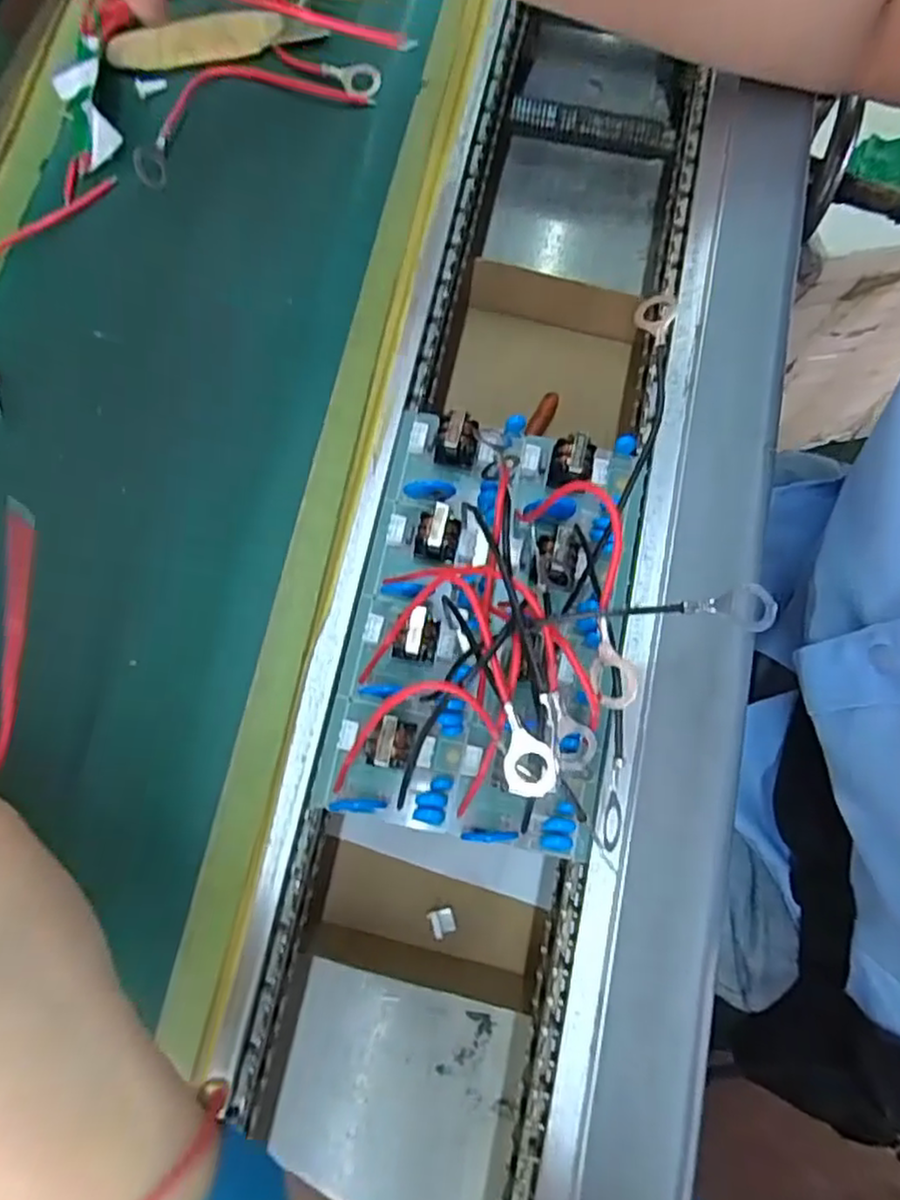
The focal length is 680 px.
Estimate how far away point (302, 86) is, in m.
0.294
